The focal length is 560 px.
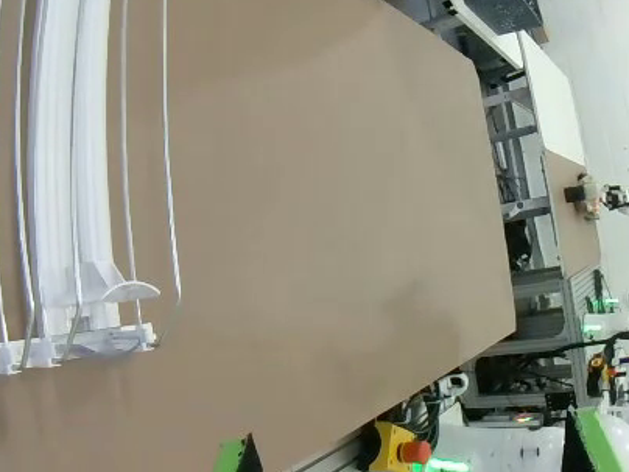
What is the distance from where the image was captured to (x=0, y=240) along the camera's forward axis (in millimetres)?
329

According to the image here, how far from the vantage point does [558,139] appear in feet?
8.57

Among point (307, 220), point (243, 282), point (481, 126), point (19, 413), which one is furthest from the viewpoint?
point (481, 126)

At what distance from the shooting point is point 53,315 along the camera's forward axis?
349 mm

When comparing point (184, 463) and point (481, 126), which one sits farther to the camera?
point (481, 126)

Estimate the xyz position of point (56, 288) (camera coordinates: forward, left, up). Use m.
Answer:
(0.354, 0.175, -0.032)

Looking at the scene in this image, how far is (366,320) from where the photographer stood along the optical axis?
665mm

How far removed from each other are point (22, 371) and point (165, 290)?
5.45 inches

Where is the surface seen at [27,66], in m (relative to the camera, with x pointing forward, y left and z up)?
(0.359, 0.208, 0.123)

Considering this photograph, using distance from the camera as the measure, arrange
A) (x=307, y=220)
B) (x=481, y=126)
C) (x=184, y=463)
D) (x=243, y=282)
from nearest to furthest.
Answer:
1. (x=184, y=463)
2. (x=243, y=282)
3. (x=307, y=220)
4. (x=481, y=126)

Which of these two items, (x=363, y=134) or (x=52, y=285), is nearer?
(x=52, y=285)

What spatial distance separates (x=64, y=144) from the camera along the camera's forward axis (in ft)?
1.23

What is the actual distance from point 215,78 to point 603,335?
2624 mm

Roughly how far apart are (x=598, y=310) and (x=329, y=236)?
269.4 cm

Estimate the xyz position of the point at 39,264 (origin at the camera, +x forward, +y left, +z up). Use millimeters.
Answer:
(346, 184, -15)

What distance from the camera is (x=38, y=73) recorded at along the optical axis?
0.36 meters

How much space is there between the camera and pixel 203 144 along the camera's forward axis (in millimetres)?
497

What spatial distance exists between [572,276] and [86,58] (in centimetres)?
247.4

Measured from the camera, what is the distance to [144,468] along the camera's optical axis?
38.5cm

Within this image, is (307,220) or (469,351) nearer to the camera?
(307,220)

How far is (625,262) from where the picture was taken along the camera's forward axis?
3729 mm

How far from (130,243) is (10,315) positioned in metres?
0.11

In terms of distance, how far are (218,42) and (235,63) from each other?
0.03 meters
